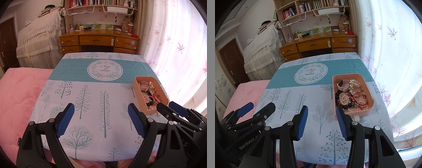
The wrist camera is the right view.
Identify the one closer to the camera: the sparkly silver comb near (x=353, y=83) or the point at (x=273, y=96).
the sparkly silver comb near (x=353, y=83)
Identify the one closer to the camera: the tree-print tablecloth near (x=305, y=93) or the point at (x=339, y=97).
the point at (x=339, y=97)
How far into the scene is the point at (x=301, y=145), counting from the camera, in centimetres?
20.1 centimetres
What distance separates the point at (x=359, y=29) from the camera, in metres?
0.594 metres
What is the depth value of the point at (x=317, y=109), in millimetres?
286 millimetres
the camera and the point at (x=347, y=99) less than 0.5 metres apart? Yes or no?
yes
